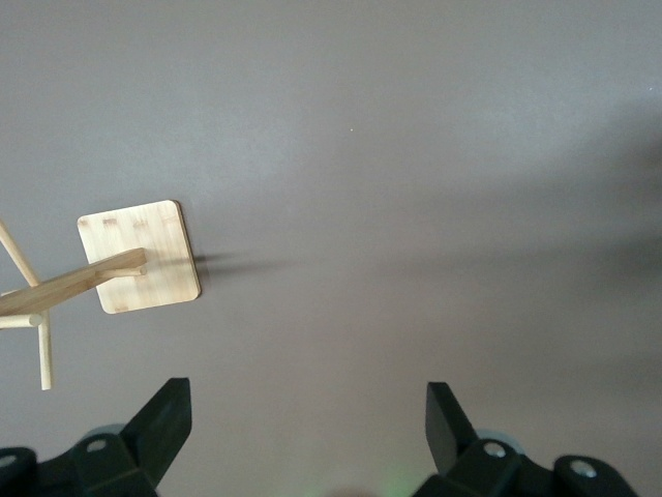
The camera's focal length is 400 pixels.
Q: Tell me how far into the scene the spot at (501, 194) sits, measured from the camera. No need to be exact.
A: 61 centimeters
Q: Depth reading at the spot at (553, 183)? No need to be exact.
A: 60 centimeters
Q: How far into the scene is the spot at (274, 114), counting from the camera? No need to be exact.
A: 59 centimeters
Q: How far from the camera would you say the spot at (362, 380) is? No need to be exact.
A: 67 centimeters
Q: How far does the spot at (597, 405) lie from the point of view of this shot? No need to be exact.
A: 67 centimeters
